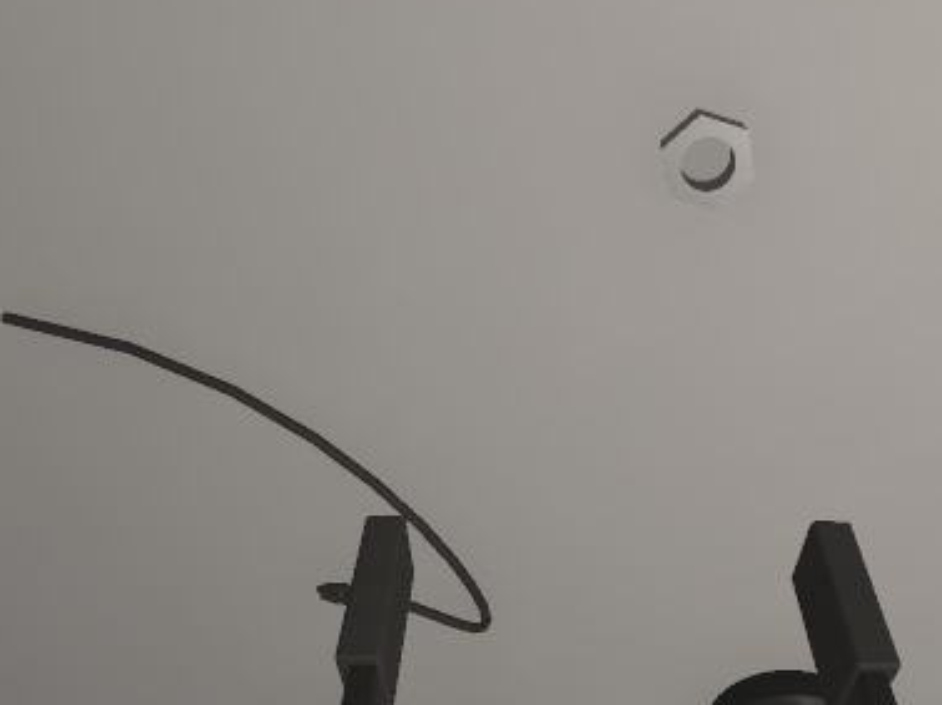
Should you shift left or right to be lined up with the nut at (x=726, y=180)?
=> Should be right.
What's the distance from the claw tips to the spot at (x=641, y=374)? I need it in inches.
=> I estimate 9.4 inches.
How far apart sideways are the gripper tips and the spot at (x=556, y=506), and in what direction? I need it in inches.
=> It comes to 0.1 inches left.
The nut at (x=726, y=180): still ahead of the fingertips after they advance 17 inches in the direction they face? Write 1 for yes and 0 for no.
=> 0
